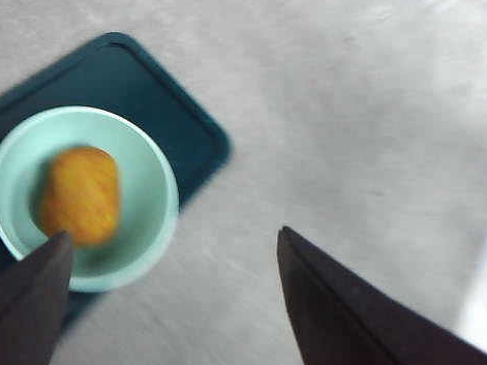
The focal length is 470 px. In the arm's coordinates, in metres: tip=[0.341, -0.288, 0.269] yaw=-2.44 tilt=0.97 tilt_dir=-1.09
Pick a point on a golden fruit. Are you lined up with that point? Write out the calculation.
Golden fruit: pixel (81, 194)
Going straight down, the gripper lands at: (69, 361)
Gap right in the picture ≈ -0.010 m (measured in the arm's xy plane; from this camera angle, the point appears right of the landing spot)
Gap up in the picture ≈ 0.095 m
Picture right, in the arm's axes = (cos(yaw), sin(yaw)) = (cos(-2.44), sin(-2.44)) = (-0.764, -0.645)
Picture up, in the arm's axes = (-sin(yaw), cos(yaw)) = (0.645, -0.764)
Move = gap right × picture right + gap up × picture up = -0.010 × (-0.764, -0.645) + 0.095 × (0.645, -0.764) = (0.069, -0.066) m
Goal = tip + move = (0.341, -0.288) + (0.069, -0.066) = (0.410, -0.354) m
Length of the move = √(0.069² + (-0.066)²) = 0.095 m
Lined up (within 0.02 m)? 0.095 ≥ 0.02, so no
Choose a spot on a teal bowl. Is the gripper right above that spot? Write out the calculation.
Teal bowl: pixel (140, 170)
Going straight down, the gripper lands at: (69, 361)
Gap right in the picture ≈ 0.032 m
Gap up in the picture ≈ 0.125 m
Picture right, in the arm's axes = (cos(yaw), sin(yaw)) = (cos(-2.44), sin(-2.44)) = (-0.764, -0.645)
Picture up, in the arm's axes = (-sin(yaw), cos(yaw)) = (0.645, -0.764)
Move = gap right × picture right + gap up × picture up = 0.032 × (-0.764, -0.645) + 0.125 × (0.645, -0.764) = (0.056, -0.116) m
Goal = tip + move = (0.341, -0.288) + (0.056, -0.116) = (0.397, -0.404) m
Length of the move = √(0.056² + (-0.116)²) = 0.129 m
Lined up (within 0.02 m)? 0.129 ≥ 0.02, so no
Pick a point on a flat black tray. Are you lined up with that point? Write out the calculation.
Flat black tray: pixel (139, 79)
Going straight down, the gripper lands at: (69, 361)
Gap right in the picture ≈ 0.033 m
Gap up in the picture ≈ 0.235 m
Picture right, in the arm's axes = (cos(yaw), sin(yaw)) = (cos(-2.44), sin(-2.44)) = (-0.764, -0.645)
Picture up, in the arm's axes = (-sin(yaw), cos(yaw)) = (0.645, -0.764)
Move = gap right × picture right + gap up × picture up = 0.033 × (-0.764, -0.645) + 0.235 × (0.645, -0.764) = (0.126, -0.201) m
Goal = tip + move = (0.341, -0.288) + (0.126, -0.201) = (0.467, -0.489) m
Length of the move = √(0.126² + (-0.201)²) = 0.237 m
Lined up (within 0.02 m)? 0.237 ≥ 0.02, so no
